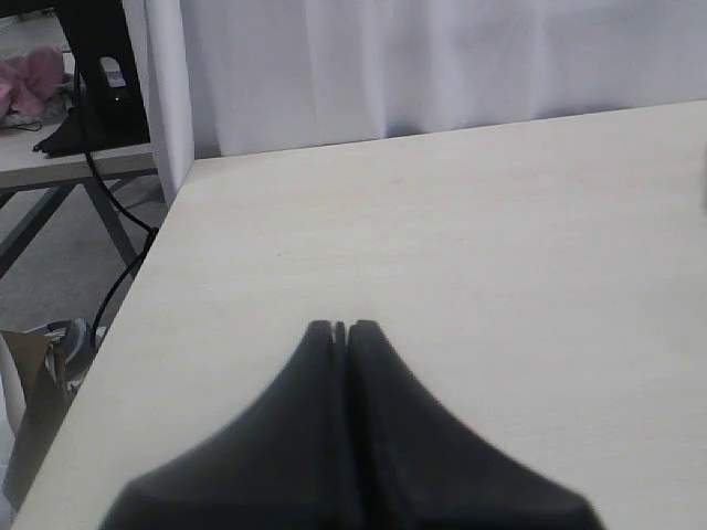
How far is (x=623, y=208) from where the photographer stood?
0.472 meters

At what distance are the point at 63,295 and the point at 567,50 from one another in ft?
5.114

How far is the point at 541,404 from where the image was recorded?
0.315m

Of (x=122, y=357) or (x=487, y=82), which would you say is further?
(x=487, y=82)

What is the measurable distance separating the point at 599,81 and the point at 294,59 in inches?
13.75

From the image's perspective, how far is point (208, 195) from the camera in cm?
60.9

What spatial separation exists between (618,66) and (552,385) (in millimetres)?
446

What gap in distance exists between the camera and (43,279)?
1.734 m

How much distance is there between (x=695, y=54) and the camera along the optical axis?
0.606 metres

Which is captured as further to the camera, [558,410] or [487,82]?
[487,82]

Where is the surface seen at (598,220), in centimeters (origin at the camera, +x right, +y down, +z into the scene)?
(20.9, -1.7, 46.4)

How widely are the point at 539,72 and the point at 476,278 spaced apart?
322 mm

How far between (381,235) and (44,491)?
309mm

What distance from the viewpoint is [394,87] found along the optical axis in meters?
0.639

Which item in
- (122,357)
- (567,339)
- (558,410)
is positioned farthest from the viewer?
(122,357)

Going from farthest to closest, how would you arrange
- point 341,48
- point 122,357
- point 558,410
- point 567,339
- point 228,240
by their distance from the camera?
point 341,48
point 228,240
point 122,357
point 567,339
point 558,410

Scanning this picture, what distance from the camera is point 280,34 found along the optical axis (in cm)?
60.5

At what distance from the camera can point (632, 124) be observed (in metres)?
0.606

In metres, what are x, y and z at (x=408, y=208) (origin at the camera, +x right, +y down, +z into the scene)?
(0.055, -0.031, 0.527)

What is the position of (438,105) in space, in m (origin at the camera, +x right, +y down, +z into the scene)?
(0.102, -0.160, 0.645)

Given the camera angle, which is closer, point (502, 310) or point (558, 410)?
point (558, 410)

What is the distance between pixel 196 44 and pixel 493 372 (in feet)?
1.590

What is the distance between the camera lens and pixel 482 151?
601 mm
